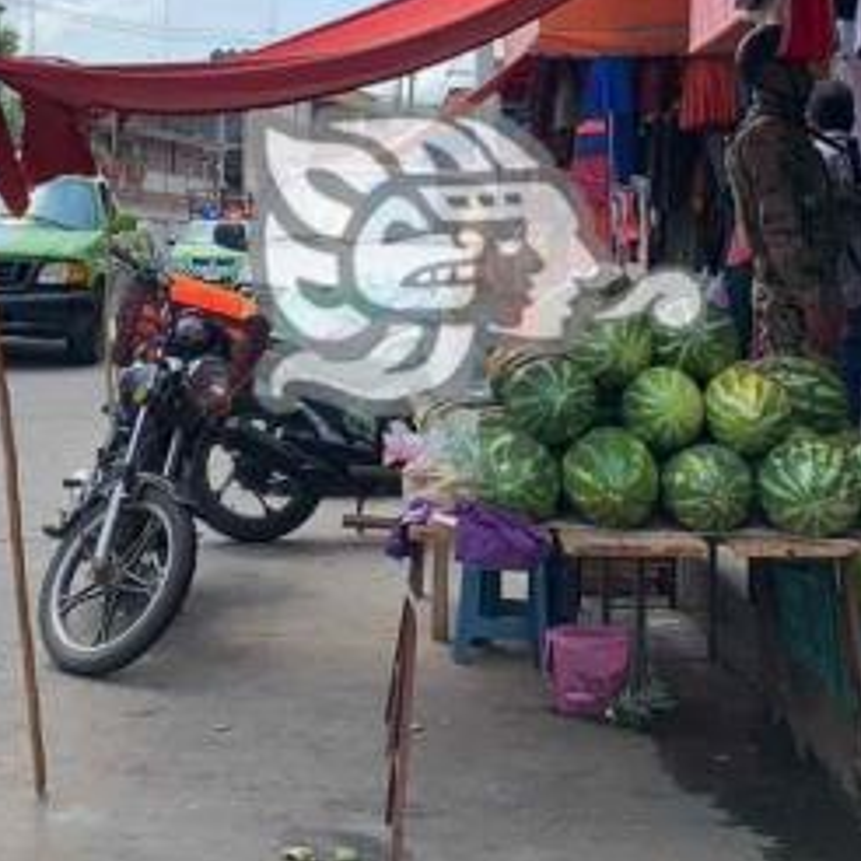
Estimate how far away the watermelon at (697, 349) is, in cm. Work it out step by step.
Endpoints: (654, 348), (742, 348)
Actual span ≈ 23.1 cm
Apparent span = 742 − 654 = 88 px
Focal length ≈ 1900 px
Distance = focal length × actual span ÷ apparent span = 1900 × 23.1 ÷ 88 = 498.8 cm
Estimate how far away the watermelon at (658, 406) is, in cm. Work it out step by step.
Endpoints: (661, 365), (661, 459)
Actual span ≈ 23.6 cm
Apparent span = 459 − 365 = 94 px
Distance = focal length × actual span ÷ apparent span = 1900 × 23.6 ÷ 94 = 477.0 cm
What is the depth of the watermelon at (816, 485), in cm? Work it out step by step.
Endpoints: (809, 432), (809, 538)
Actual span ≈ 25.6 cm
Apparent span = 538 − 432 = 106 px
Distance = focal length × actual span ÷ apparent span = 1900 × 25.6 ÷ 106 = 458.9 cm
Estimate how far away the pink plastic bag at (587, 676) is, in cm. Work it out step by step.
Endpoints: (587, 624), (587, 718)
Actual span ≈ 29.6 cm
Apparent span = 718 − 624 = 94 px
Distance = focal length × actual span ÷ apparent span = 1900 × 29.6 ÷ 94 = 598.3 cm
